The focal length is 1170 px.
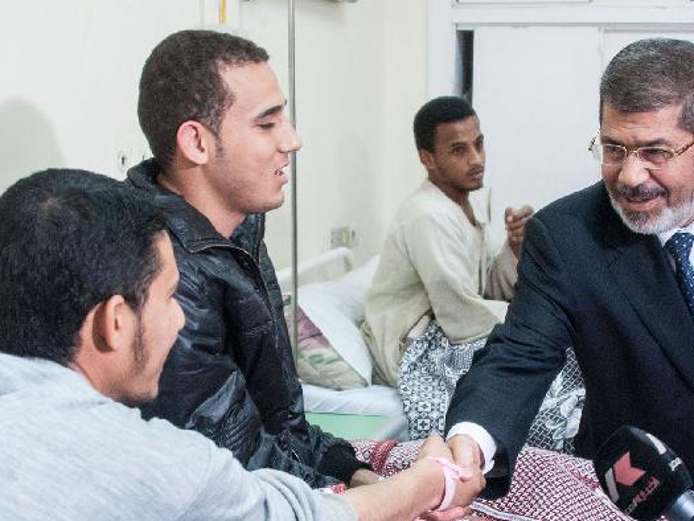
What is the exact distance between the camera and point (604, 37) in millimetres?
5490

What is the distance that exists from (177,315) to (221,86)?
855 millimetres

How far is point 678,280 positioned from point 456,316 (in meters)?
1.72

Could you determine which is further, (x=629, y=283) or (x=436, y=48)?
(x=436, y=48)

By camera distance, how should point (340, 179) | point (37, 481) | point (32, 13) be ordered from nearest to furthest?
point (37, 481) → point (32, 13) → point (340, 179)

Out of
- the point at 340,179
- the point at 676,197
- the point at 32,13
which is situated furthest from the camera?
the point at 340,179

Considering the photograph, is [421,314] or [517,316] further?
[421,314]

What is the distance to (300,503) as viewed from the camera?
1438 mm

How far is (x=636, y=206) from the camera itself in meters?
2.02

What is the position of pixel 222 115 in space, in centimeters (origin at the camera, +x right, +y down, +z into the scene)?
(-23, -27, 220)

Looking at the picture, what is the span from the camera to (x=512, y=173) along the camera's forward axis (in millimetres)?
5642

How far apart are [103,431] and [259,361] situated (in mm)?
912

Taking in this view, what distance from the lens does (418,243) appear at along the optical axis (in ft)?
12.8

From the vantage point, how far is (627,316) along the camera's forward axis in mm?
2101

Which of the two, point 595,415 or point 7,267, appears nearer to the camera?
point 7,267

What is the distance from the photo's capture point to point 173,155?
2.22 m

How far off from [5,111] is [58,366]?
1415 millimetres

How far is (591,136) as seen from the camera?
18.1 ft

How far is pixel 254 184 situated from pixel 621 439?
1085 millimetres

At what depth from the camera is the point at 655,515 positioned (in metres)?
1.24

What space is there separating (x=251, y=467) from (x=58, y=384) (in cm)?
79

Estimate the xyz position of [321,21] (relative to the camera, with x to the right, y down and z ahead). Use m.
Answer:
(-0.10, -0.93, 4.59)

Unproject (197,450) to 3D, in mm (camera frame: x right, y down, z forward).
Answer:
(-165, 210, 1284)
